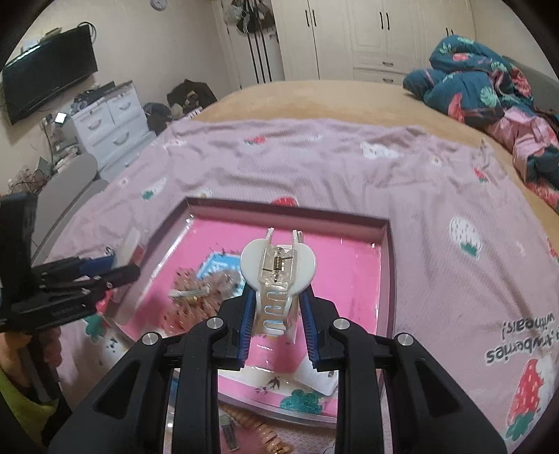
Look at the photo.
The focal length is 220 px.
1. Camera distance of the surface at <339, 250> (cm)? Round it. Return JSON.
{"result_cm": 26}
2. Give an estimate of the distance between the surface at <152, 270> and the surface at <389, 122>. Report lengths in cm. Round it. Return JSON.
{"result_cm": 73}
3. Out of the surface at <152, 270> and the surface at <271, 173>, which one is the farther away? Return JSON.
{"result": "surface at <271, 173>"}
